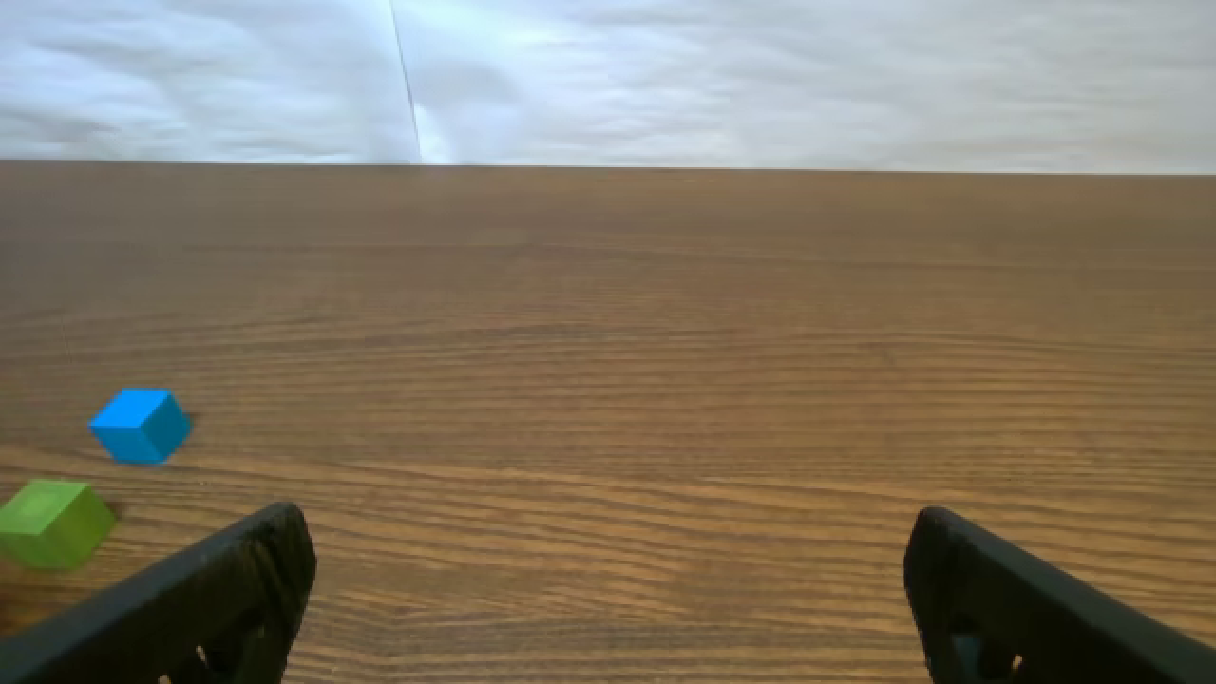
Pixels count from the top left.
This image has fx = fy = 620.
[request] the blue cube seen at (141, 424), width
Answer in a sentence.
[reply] I'd say 4.1 cm.
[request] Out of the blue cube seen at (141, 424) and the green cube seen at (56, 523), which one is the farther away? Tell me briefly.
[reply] Farther: the blue cube
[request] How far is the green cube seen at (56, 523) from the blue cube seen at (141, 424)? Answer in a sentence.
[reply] They're about 6.0 cm apart.
